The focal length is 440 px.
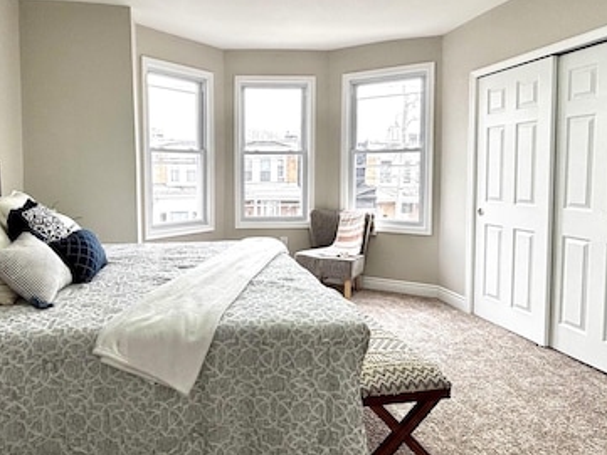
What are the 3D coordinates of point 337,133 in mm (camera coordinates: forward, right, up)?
(4714, 308, 1016)

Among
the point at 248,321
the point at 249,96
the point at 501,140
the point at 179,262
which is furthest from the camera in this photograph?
the point at 249,96

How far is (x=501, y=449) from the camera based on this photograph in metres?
2.22

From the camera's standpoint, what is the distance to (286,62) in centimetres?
454

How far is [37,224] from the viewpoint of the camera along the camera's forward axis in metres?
1.92

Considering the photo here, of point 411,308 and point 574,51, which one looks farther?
point 411,308

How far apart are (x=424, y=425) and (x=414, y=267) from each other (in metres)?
2.38

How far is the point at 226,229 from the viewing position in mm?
4660

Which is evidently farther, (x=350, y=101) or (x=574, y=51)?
(x=350, y=101)

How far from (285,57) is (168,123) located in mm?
1453

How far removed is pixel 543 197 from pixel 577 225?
0.27m

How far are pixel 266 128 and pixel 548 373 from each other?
312 cm

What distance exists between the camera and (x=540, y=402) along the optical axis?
269 cm

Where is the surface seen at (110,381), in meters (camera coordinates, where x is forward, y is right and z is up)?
(1.37, -0.64, -0.50)

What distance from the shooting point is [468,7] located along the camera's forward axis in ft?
11.7

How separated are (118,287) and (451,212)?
3.26m

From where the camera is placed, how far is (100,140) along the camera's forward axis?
308 centimetres

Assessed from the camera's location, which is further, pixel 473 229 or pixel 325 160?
pixel 325 160

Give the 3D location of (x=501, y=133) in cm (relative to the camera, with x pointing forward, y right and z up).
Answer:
(369, 148, 75)

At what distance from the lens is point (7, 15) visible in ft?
8.42

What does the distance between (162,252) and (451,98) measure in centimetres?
300

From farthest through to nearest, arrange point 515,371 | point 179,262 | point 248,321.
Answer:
point 515,371 → point 179,262 → point 248,321

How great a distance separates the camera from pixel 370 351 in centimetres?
195
